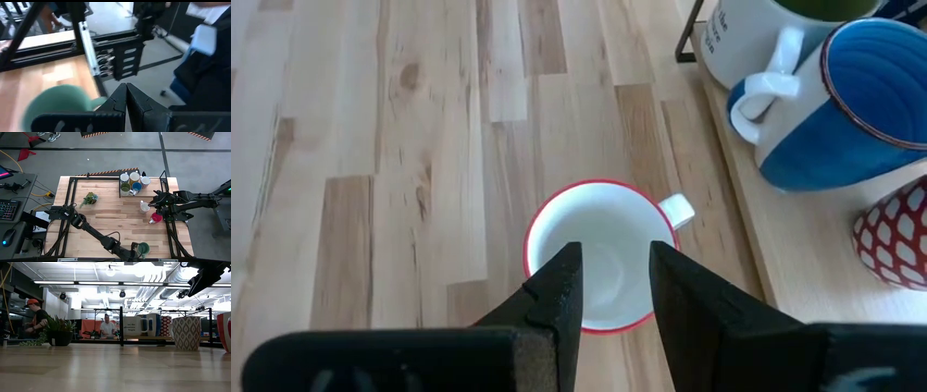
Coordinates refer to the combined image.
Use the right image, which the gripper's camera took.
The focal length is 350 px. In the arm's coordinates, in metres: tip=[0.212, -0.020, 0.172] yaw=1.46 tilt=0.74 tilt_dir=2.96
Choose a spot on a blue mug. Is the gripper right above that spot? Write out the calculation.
Blue mug: pixel (873, 98)
Going straight down, the gripper lands at: (584, 306)
Offset right in the image: about 0.184 m
Offset up in the image: about 0.122 m
Image right, in the arm's axes = (cos(yaw), sin(yaw)) = (cos(1.46), sin(1.46)) = (0.111, 0.994)
Image up, in the arm's axes = (-sin(yaw), cos(yaw)) = (-0.994, 0.111)
Move = offset right * image right + offset up * image up = 0.184 * (0.111, 0.994) + 0.122 * (-0.994, 0.111) = (-0.101, 0.196) m
New position = tip + move = (0.212, -0.020) + (-0.101, 0.196) = (0.111, 0.176) m
Length of the move = sqrt((-0.101)^2 + 0.196^2) = 0.220 m
Lined up (within 0.02 m)? 0.220 >= 0.02, so no
